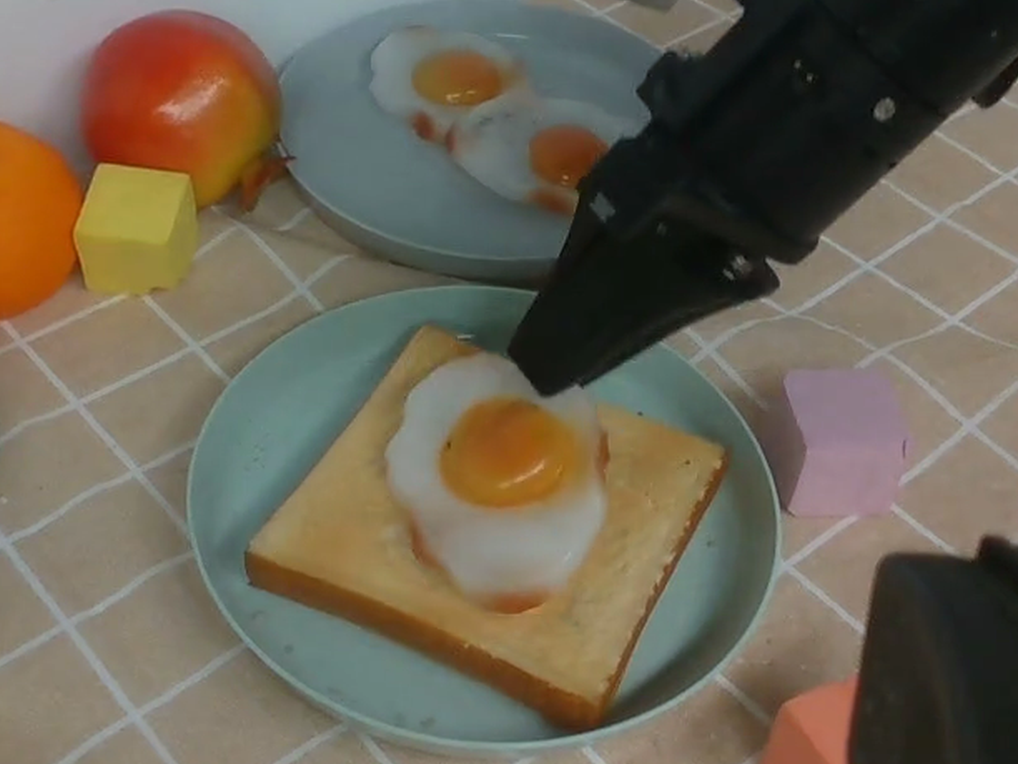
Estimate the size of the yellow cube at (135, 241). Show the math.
Physical size ~ 4.6 cm
Opposite edges: (135, 167), (135, 293)
Apparent size = 293 - 167 = 126 px
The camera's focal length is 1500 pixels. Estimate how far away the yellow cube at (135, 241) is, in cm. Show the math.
Distance = focal length * physical size / apparent size = 1500 * 4.6 / 126 = 54.8 cm
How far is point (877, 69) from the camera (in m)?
0.383
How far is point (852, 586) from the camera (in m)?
0.473
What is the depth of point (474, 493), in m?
0.463
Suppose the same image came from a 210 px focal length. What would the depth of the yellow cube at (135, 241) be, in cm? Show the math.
Distance = focal length * physical size / apparent size = 210 * 4.6 / 126 = 7.7 cm
